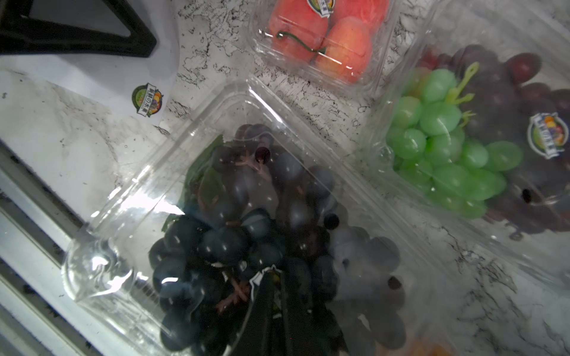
Prompt: Give your best guess for how wide the single round sticker seen at (147, 100) is.
Response: 0.023 meters

Prompt: From this vantage point, how far off is the single round sticker seen at (147, 100)?
Response: 0.163 meters

